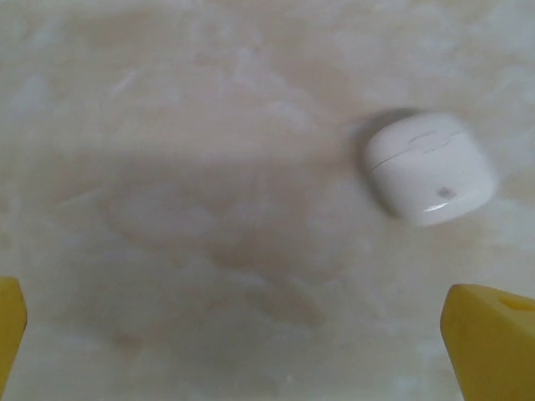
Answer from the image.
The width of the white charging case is 1.7 in.
